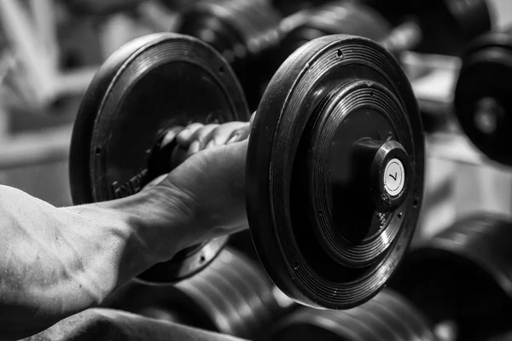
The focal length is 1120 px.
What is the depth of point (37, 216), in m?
0.742
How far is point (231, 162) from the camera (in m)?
0.849
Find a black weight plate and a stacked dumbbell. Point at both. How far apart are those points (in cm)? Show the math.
Black weight plate: at (299, 193), depth ≈ 81.5 cm
Stacked dumbbell: at (486, 95), depth ≈ 137.9 cm
Offset across the image ≈ 27.5 cm
Depth offset = 137.9 - 81.5 = 56.4 cm
Total distance = √(offset across the image² + depth offset²) = √(27.5² + 56.4²) = 62.7 cm
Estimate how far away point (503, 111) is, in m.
1.353
